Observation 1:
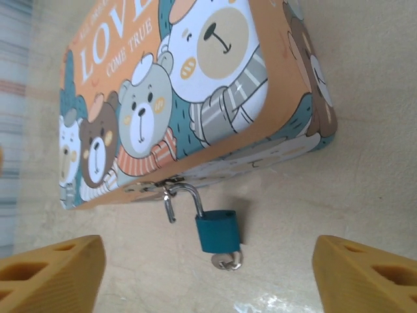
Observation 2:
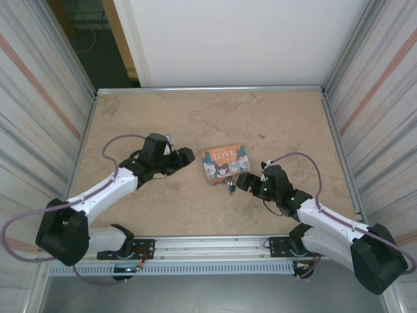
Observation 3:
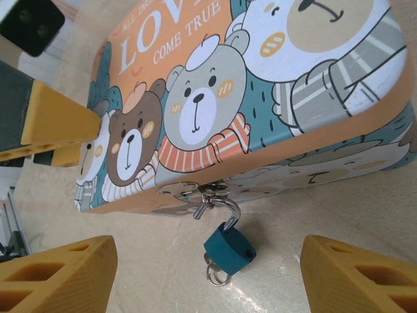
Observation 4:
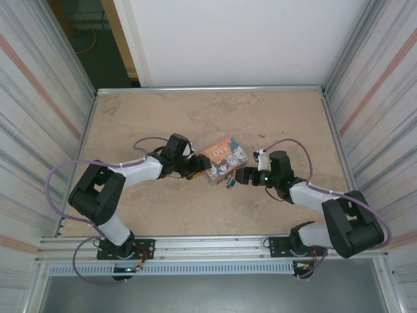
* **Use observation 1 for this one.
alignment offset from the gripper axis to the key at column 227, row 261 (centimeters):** 1.0 right / 6.2 down
